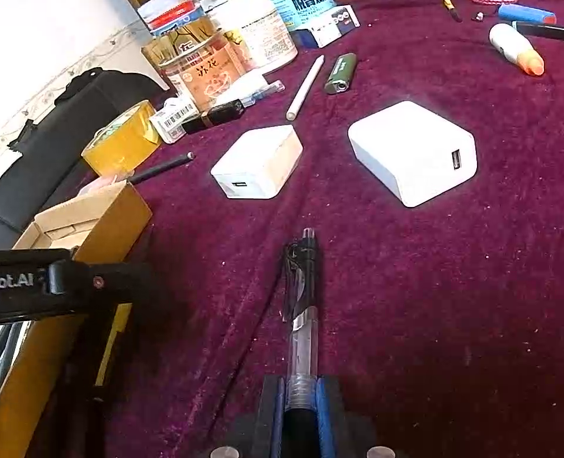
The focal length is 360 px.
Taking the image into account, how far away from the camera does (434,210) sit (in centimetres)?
16.2

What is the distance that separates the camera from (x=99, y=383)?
0.170 metres

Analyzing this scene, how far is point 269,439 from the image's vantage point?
7.7 centimetres

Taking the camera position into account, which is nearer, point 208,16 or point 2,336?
point 2,336

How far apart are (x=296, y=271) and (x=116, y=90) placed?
1.525 metres

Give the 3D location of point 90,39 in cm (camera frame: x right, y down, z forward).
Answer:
(-93.5, -97.9, 142.9)

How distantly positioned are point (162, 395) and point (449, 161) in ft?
0.583

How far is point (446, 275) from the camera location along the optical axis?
13.5 centimetres

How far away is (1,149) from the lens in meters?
1.127

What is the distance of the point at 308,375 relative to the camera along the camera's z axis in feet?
0.400

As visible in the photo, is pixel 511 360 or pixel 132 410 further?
pixel 132 410

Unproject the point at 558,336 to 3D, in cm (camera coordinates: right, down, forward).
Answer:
(9.8, 3.4, 9.6)

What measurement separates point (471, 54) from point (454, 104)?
0.349 feet

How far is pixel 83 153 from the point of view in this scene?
39.8cm

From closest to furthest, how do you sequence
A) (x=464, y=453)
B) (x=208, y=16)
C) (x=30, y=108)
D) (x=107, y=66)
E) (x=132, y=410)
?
(x=464, y=453), (x=132, y=410), (x=208, y=16), (x=30, y=108), (x=107, y=66)

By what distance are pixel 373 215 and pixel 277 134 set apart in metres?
0.093

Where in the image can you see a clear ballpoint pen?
(303,333)

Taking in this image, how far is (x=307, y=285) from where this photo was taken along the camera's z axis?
0.152 meters
